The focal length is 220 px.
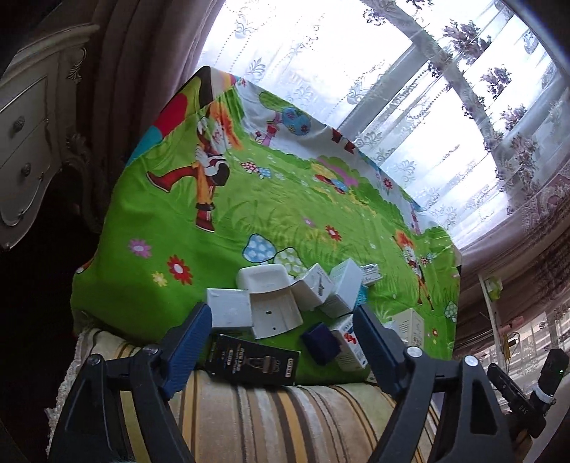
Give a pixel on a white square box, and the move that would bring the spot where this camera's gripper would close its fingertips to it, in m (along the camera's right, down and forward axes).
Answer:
(228, 308), offset (-0.051, 0.024, 0.070)

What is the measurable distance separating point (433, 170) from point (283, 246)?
77.5cm

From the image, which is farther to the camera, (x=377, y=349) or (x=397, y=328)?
(x=397, y=328)

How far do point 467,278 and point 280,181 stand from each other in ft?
4.10

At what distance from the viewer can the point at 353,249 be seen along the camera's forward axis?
422 mm

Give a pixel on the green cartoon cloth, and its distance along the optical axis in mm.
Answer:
(249, 221), 320 mm

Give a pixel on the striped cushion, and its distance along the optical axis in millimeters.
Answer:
(285,420), 146 millimeters

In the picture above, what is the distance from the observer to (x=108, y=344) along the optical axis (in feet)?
0.47

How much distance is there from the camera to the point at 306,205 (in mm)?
417

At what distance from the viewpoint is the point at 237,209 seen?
0.32 metres

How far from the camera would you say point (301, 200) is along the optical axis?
0.42 metres

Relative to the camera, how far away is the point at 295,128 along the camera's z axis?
0.55 meters

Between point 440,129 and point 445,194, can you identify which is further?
point 445,194

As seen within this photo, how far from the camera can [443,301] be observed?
52.7 cm

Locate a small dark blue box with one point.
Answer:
(320, 342)

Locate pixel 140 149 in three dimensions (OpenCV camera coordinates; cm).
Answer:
(-15.9, -11.0, 19.3)

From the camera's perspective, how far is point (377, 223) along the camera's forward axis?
0.56 m

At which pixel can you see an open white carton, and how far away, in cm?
(270, 310), 25.9 cm

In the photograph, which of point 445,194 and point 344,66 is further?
point 445,194

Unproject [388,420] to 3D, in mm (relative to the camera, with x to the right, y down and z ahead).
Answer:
(125, 204, 172)

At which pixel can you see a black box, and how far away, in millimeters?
[253,360], 179 millimeters

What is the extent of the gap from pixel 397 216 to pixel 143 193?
0.71m

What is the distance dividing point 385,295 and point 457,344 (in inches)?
53.86
